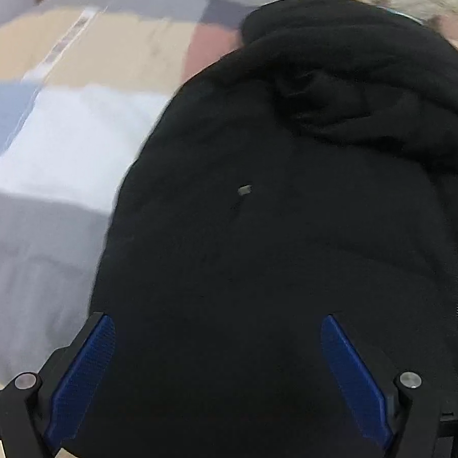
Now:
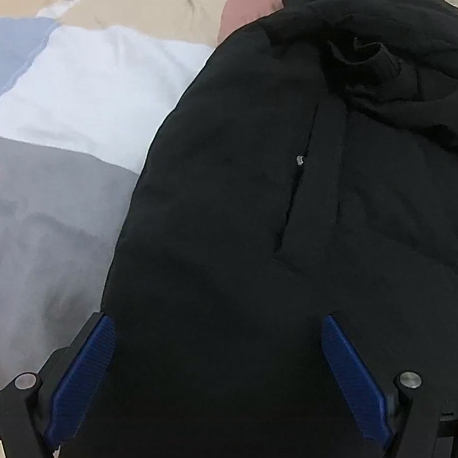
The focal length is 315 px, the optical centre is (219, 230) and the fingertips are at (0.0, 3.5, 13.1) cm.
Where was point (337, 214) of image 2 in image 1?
[282, 233]
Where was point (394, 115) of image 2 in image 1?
[337, 134]
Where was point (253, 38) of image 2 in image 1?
[198, 89]
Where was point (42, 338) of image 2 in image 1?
[46, 350]
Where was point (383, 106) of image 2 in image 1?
[327, 128]
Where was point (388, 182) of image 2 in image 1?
[331, 198]
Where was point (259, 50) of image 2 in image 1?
[204, 98]
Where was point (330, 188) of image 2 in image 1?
[272, 211]
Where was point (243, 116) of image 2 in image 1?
[189, 161]
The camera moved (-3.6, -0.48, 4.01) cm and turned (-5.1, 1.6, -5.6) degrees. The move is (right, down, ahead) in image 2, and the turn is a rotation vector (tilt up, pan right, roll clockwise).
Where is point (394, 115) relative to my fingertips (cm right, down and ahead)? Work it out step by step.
In image 1: (337, 134)
Lens distortion: too large to triangulate
Estimated depth ≈ 22.9 cm
Right of the camera ≈ 15.2 cm
Down from the camera ≈ -10.0 cm
Offset = (right, down, depth) - fingertips = (15.2, -10.0, 22.9) - (0.0, 3.5, 13.1) = (15.2, -13.5, 9.8) cm
Between the fingers? no
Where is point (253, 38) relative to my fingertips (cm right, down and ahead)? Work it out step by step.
In image 1: (198, 89)
Lens distortion: too large to triangulate
Estimated depth ≈ 20.8 cm
Right of the camera ≈ 2.6 cm
Down from the camera ≈ -14.8 cm
Offset = (right, down, depth) - fingertips = (2.6, -14.8, 20.8) - (0.0, 3.5, 13.1) = (2.6, -18.3, 7.7) cm
Between the fingers? no
